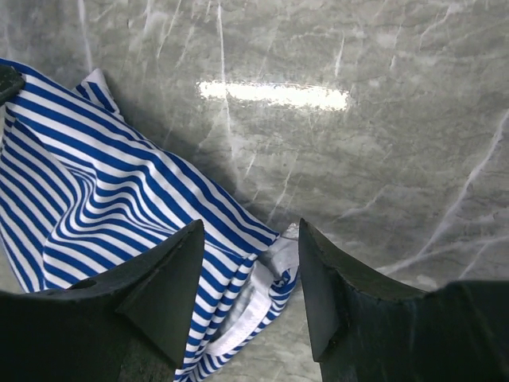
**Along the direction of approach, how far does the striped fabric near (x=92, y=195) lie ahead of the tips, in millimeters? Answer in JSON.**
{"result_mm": 37}

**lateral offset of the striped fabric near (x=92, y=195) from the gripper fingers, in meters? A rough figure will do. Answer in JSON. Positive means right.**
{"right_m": -0.10}

